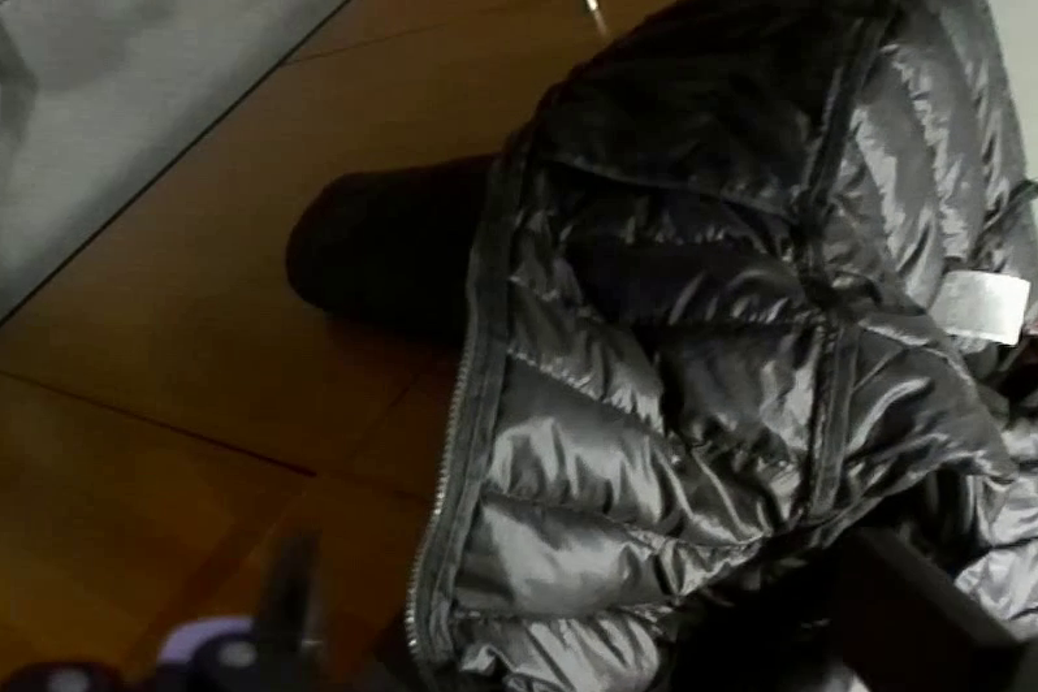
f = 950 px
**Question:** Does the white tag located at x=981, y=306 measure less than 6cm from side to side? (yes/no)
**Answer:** yes

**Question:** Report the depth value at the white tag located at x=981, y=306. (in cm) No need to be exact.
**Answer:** roughly 48cm

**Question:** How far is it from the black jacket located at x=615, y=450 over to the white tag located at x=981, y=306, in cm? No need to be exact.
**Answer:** roughly 27cm

